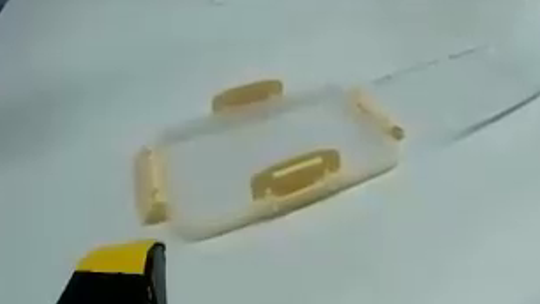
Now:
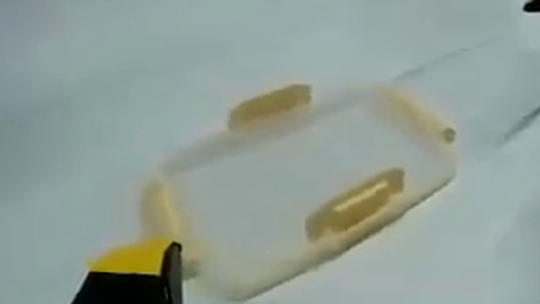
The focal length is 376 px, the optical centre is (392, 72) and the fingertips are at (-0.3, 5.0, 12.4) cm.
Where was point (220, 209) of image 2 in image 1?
[194, 174]
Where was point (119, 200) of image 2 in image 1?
[116, 165]
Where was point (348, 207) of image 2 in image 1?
[285, 174]
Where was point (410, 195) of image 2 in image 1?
[349, 175]
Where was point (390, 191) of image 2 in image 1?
[326, 167]
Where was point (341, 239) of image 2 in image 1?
[280, 201]
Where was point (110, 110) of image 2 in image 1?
[120, 95]
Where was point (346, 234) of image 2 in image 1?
[287, 198]
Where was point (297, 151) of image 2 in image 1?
[264, 134]
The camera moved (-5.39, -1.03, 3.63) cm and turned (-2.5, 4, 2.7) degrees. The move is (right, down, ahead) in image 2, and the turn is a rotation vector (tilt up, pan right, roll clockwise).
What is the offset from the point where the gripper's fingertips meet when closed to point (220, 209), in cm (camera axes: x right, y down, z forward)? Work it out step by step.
Same point in image 1: (194, 174)
Lens distortion: too large to triangulate
Depth by eye ≈ 19.0 cm
Right of the camera ≈ -9.9 cm
Down from the camera ≈ 7.9 cm
Offset = (right, down, depth) - fingertips = (-9.9, 7.9, 19.0) - (-0.3, 5.0, 12.4) = (-9.6, 2.9, 6.6) cm
Between the fingers? no
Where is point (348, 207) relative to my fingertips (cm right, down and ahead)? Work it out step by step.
Same point in image 1: (285, 174)
Lens distortion: small
Without the rotation = (285, 174) rotated by (2.5, -4, -2.7) degrees = (262, 164)
Shift in x = 262 - 348 = -86 px
Pixels from centre = 262 - 392 = -130 px
Depth = (focal length · move right - pixels from centre · move ahead) / shift = (376 · (-5.39) - (-130) · 3.63) / (-86) = (-2026.64 - (-471.9)) / (-86) = -1554.74 / (-86) = 18.1 cm
Right of the camera ≈ -2.2 cm
Down from the camera ≈ 6.9 cm
Offset = (right, down, depth) - fingertips = (-2.2, 6.9, 18.1) - (-0.3, 5.0, 12.4) = (-1.9, 1.9, 5.7) cm
Between the fingers? no
